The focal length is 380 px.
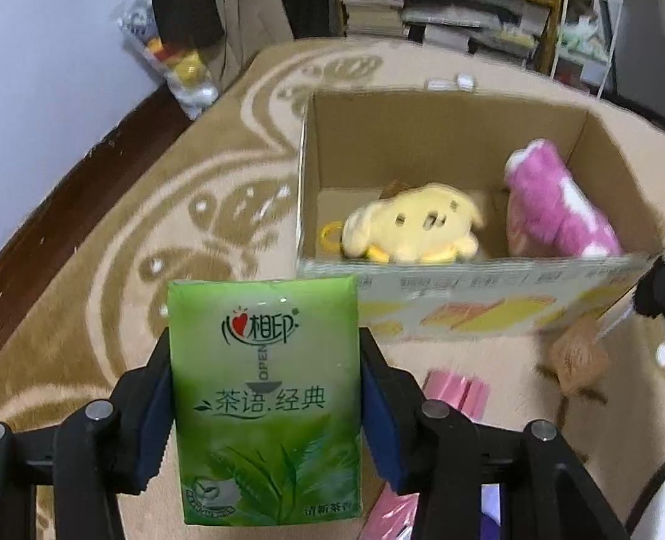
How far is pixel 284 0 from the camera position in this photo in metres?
0.928

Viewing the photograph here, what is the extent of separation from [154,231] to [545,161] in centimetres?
34.5

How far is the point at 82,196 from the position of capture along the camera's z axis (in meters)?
0.984

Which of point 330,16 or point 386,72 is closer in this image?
point 386,72

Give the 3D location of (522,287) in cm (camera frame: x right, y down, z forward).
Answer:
(10.8, 1.2, 19.5)

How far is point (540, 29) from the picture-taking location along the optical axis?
891 millimetres

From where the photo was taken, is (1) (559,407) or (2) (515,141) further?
(2) (515,141)

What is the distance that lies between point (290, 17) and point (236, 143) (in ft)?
2.752

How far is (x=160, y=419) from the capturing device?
0.082m

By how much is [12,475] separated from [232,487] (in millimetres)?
59

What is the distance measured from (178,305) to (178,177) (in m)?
0.333

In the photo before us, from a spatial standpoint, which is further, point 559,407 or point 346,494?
point 559,407

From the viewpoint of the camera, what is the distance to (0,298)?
78.5 cm

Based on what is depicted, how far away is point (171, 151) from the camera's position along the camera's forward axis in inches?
16.34

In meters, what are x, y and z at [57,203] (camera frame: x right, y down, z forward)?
(-0.809, -0.188, 0.901)

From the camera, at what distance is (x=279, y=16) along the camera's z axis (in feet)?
3.127

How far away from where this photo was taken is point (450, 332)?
254mm
